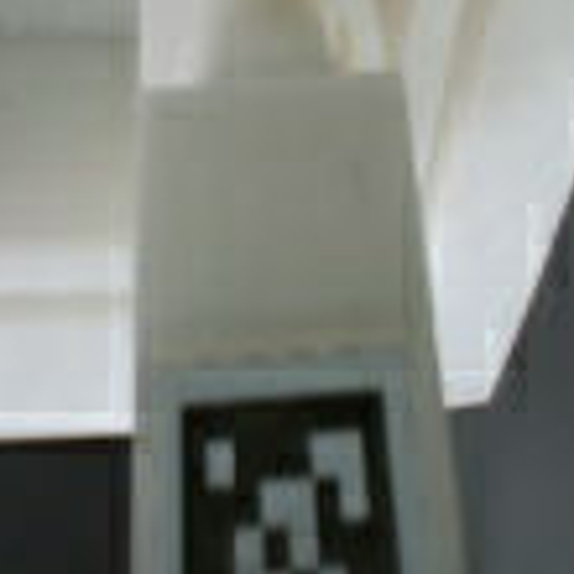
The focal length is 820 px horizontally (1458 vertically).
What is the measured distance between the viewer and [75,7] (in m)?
0.133

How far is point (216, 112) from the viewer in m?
0.081

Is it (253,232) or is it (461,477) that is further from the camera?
(461,477)

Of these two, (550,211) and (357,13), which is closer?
(357,13)

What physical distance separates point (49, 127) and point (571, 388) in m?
0.141

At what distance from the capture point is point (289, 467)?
74 mm

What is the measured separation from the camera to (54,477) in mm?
206

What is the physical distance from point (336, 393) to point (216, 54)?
34 mm

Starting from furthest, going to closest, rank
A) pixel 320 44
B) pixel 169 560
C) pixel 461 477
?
pixel 461 477
pixel 320 44
pixel 169 560

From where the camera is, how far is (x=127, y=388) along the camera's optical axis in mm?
139

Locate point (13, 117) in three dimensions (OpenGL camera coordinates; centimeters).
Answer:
(-4.4, 1.5, -12.9)

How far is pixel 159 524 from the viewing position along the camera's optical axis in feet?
0.236

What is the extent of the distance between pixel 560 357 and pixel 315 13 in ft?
0.408

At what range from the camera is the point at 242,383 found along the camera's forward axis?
0.075m

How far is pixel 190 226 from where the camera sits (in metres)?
0.078

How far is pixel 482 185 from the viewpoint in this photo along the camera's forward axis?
12.5 centimetres

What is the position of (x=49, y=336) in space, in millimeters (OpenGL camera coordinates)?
(-38, -4, -130)

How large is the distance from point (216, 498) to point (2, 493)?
0.492 ft

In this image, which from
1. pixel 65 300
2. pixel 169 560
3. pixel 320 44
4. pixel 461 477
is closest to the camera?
pixel 169 560

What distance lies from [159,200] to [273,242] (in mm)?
11

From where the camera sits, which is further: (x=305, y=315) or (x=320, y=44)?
(x=320, y=44)

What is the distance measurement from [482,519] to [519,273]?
0.370 feet

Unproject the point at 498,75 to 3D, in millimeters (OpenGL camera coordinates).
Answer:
(29, 16, -115)
